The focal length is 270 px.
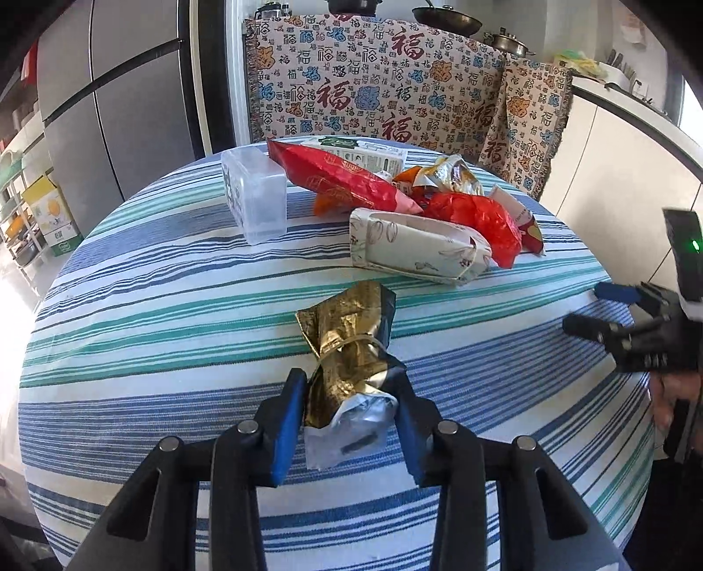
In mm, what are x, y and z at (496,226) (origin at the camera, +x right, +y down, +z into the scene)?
(110, -55, 170)

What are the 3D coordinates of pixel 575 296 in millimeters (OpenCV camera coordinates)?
(220, -5, 190)

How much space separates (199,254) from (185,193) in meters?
0.139

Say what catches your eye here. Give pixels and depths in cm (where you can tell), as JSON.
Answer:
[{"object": "white counter", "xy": [624, 154]}, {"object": "grey fridge", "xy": [123, 110]}, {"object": "crumpled gold foil wrapper", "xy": [347, 347], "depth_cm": 11.0}, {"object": "patterned throw", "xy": [374, 84], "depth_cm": 71.0}, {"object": "patterned paper carton", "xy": [418, 251], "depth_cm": 14.3}, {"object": "striped tablecloth", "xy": [176, 308], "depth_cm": 15.6}]

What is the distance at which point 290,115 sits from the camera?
778 millimetres

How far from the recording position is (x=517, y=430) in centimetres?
11.5

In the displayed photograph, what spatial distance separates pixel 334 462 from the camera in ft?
0.337

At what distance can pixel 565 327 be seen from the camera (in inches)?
6.10

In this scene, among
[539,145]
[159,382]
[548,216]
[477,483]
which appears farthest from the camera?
[539,145]

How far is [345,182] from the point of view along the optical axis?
0.182 m

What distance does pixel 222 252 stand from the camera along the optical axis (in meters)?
0.192

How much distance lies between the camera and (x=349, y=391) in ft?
0.302

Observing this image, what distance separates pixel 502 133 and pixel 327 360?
1.154 metres

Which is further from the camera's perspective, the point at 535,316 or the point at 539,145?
the point at 539,145

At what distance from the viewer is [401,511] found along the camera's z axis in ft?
0.297

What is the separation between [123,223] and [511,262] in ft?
1.289

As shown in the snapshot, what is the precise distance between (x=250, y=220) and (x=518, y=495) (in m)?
0.209

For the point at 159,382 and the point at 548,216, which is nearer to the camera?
the point at 159,382
